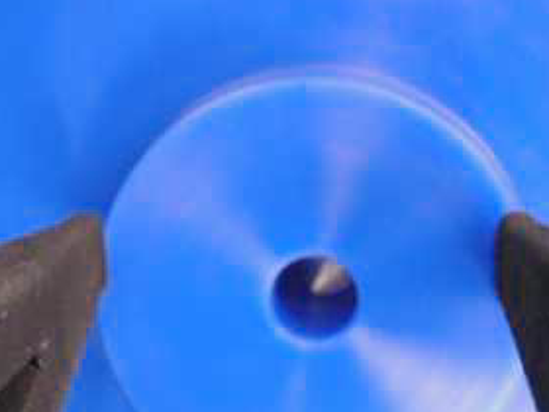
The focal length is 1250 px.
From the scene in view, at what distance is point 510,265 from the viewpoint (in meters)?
0.17

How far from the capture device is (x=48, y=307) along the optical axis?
14.6 cm

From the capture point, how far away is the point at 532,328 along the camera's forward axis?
0.16m

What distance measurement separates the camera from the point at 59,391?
155mm
